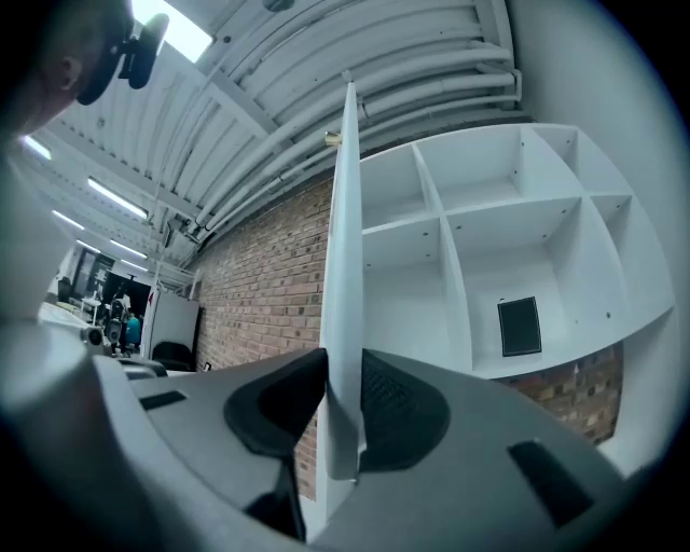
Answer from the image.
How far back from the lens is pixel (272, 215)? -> 135.3 cm.
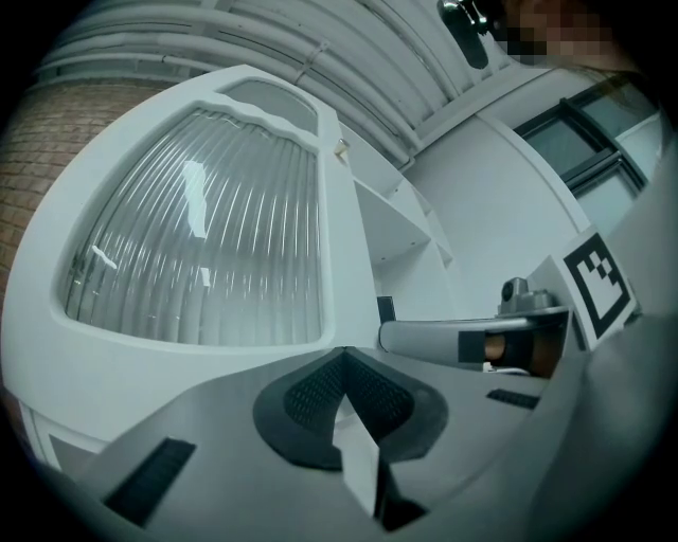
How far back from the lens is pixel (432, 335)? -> 8.9 cm.
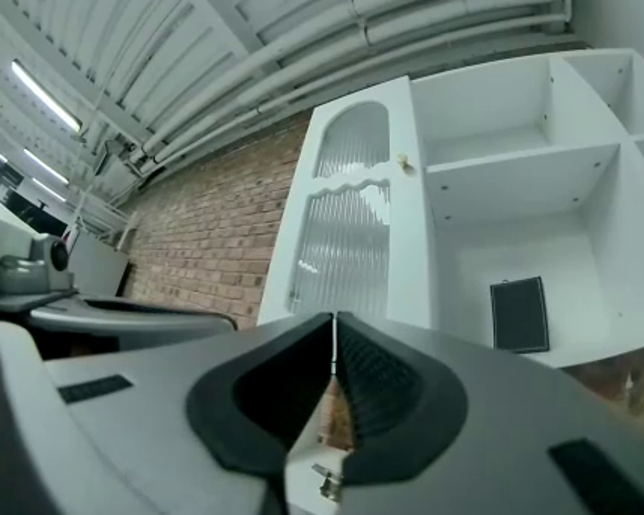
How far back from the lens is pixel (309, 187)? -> 47.9 cm.
